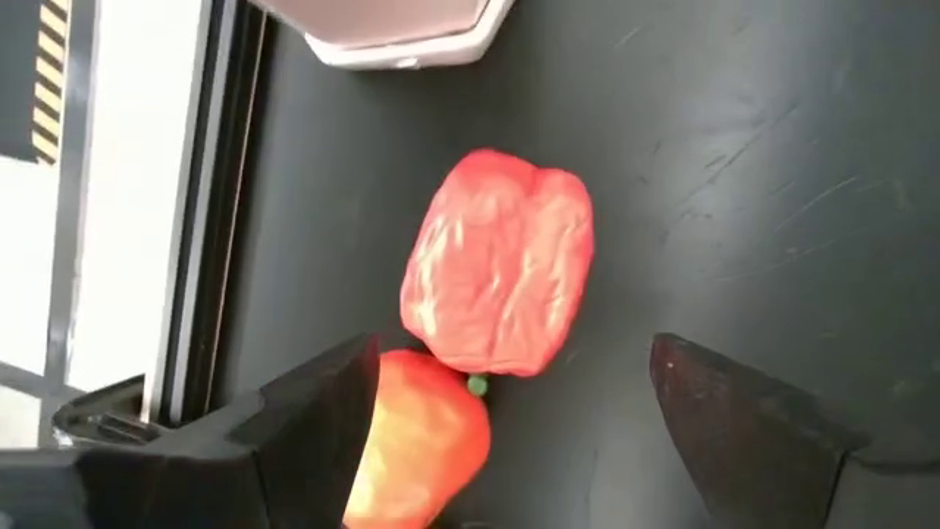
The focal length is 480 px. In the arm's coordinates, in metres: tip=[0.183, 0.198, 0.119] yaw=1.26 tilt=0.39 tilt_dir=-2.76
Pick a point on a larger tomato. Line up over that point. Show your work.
Larger tomato: pixel (500, 265)
Where the gripper would land: (546, 315)
Error right in the image ≈ -0.015 m
Error up in the image ≈ 0.017 m
Image right, in the arm's axes = (cos(yaw), sin(yaw)) = (cos(1.26), sin(1.26)) = (0.306, 0.952)
Image up, in the arm's axes = (-sin(yaw), cos(yaw)) = (-0.952, 0.306)
Move = error right × image right + error up × image up = -0.015 × (0.306, 0.952) + 0.017 × (-0.952, 0.306) = (-0.021, -0.009) m
Goal = tip + move = (0.183, 0.198) + (-0.021, -0.009) = (0.162, 0.189) m
Distance to move = √((-0.021)² + (-0.009)²) = 0.023 m
Lined up already (within 0.02 m)? 0.023 ≥ 0.02, so no
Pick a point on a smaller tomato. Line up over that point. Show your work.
Smaller tomato: pixel (426, 440)
Where the gripper would land: (546, 315)
Error right in the image ≈ -0.043 m
Error up in the image ≈ -0.047 m
Image right, in the arm's axes = (cos(yaw), sin(yaw)) = (cos(1.26), sin(1.26)) = (0.306, 0.952)
Image up, in the arm's axes = (-sin(yaw), cos(yaw)) = (-0.952, 0.306)
Move = error right × image right + error up × image up = -0.043 × (0.306, 0.952) + (-0.047) × (-0.952, 0.306) = (0.032, -0.055) m
Goal = tip + move = (0.183, 0.198) + (0.032, -0.055) = (0.215, 0.143) m
Distance to move = √(0.032² + (-0.055)²) = 0.064 m
Lined up already (within 0.02 m)? 0.064 ≥ 0.02, so no
